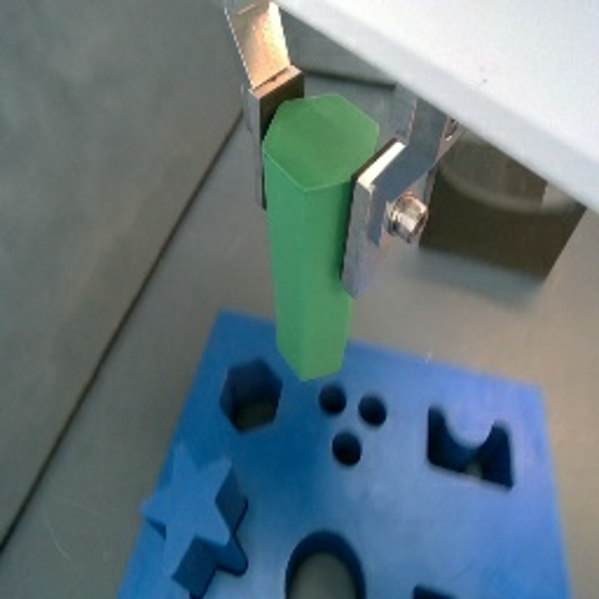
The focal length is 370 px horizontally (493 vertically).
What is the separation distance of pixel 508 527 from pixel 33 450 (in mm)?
322

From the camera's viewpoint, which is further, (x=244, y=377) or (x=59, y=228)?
(x=59, y=228)

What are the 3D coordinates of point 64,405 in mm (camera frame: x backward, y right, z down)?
(-291, -183, 62)

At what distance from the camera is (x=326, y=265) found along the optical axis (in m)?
0.14

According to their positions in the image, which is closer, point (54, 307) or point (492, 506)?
point (492, 506)

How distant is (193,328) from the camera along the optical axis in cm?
33.5

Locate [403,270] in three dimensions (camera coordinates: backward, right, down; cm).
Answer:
(-36.0, 10.9, -2.4)

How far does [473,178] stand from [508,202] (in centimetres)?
9.1

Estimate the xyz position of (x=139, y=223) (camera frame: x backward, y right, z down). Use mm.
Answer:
(-362, -152, -59)

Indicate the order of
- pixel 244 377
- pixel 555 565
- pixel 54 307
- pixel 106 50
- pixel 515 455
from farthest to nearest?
pixel 106 50, pixel 54 307, pixel 244 377, pixel 515 455, pixel 555 565

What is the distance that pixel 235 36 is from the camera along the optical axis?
0.390 ft

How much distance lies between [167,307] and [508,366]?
12.07 inches

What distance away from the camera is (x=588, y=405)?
287mm

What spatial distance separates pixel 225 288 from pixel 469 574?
0.26 m

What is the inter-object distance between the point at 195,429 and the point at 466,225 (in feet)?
0.90

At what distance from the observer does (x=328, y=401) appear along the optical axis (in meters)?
0.26

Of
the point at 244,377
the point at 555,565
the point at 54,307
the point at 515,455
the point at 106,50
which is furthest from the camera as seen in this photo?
the point at 106,50

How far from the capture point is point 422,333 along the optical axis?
0.33 meters

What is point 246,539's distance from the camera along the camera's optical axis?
20.5cm

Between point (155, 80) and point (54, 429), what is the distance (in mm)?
285

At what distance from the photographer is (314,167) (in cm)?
12.0

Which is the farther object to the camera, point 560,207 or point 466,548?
point 560,207

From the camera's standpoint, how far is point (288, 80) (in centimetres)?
13.6
